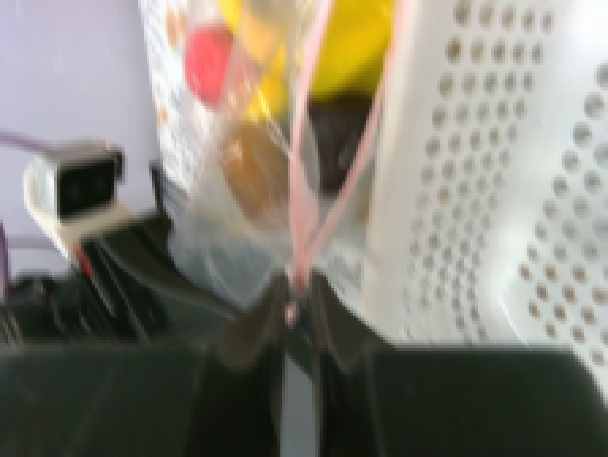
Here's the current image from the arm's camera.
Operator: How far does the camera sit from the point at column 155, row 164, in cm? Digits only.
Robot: 69.1
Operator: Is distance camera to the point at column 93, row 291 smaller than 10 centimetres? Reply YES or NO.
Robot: NO.
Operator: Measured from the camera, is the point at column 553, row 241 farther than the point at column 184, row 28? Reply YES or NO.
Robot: NO.
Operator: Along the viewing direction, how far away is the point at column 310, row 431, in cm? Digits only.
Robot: 47.1
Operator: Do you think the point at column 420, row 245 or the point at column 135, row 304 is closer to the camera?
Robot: point at column 420, row 245
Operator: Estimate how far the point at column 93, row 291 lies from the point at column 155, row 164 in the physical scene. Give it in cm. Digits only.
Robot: 52.5
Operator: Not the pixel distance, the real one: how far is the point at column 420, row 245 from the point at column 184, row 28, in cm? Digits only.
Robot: 42.5
